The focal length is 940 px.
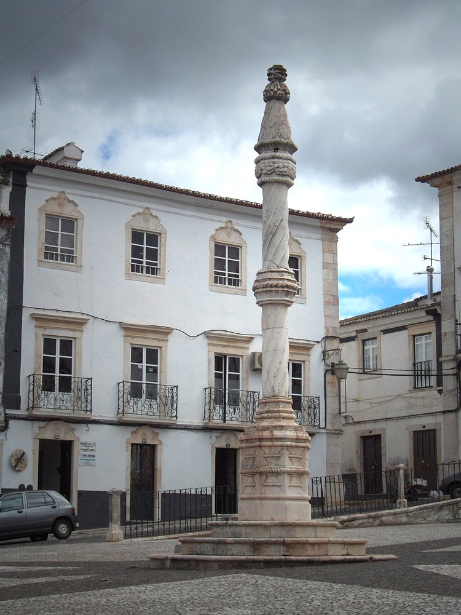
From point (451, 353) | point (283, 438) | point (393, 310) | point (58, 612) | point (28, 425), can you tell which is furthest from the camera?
point (393, 310)

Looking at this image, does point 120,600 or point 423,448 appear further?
point 423,448

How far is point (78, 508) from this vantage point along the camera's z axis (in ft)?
76.4

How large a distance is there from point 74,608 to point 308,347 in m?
20.5

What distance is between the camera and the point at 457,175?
27500 millimetres

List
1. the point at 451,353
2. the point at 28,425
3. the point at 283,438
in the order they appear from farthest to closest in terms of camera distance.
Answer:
the point at 451,353
the point at 28,425
the point at 283,438

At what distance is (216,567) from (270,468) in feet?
8.43

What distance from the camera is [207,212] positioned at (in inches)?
1053

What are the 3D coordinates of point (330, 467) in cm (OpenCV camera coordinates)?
(290, 463, 2728)

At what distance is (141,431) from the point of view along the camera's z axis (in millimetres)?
24453

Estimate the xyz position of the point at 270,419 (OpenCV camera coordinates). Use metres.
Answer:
(0.59, 1.63, 13.73)

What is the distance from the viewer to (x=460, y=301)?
26.9 meters

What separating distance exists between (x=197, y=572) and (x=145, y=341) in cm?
1492

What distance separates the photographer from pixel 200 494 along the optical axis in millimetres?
23766

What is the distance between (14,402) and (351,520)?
8.54 m

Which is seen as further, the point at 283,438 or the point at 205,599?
the point at 283,438

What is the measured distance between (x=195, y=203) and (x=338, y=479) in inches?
339

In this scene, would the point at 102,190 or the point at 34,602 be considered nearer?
the point at 34,602

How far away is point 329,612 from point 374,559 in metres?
4.76

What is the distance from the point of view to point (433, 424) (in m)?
30.8

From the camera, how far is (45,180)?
24.3 m

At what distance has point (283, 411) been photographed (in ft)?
45.1

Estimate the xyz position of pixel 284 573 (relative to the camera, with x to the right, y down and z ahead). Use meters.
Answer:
(0.55, 2.74, 9.70)
